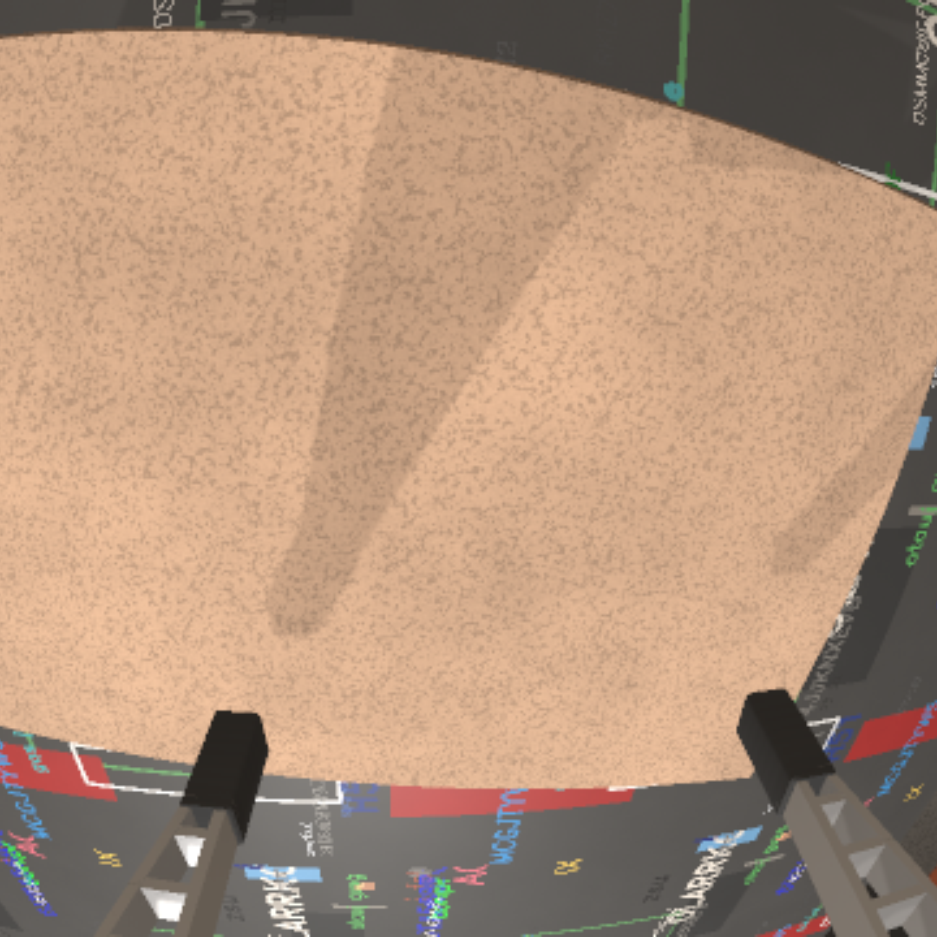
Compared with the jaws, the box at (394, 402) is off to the left.
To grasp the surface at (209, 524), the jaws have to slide left.
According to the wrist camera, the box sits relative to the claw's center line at 2.2 inches up.
